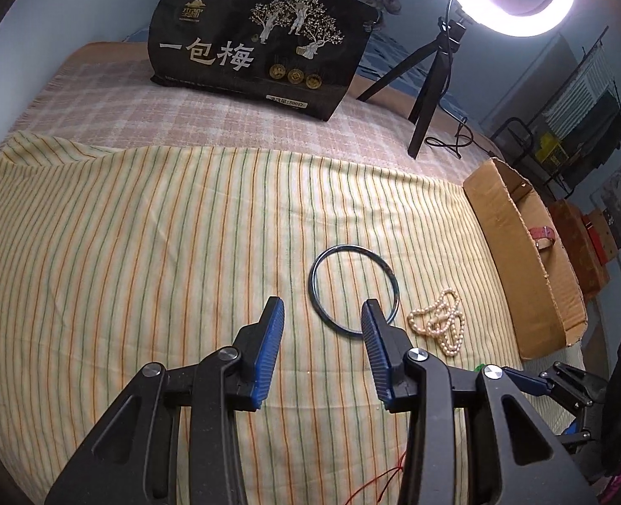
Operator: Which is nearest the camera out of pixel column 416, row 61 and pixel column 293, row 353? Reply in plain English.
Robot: That would be pixel column 293, row 353.
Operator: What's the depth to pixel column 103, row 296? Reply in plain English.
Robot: Close to 114 mm.
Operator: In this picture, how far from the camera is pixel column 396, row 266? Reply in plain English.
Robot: The camera is 202 mm from pixel column 396, row 266.
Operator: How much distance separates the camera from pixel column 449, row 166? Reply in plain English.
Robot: I'd estimate 337 mm.
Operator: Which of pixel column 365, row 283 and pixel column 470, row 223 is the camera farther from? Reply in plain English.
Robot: Probably pixel column 470, row 223.
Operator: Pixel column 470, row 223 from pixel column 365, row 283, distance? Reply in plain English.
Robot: Just about 191 mm.
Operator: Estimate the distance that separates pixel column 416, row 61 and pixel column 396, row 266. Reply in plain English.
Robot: 285 mm or so.
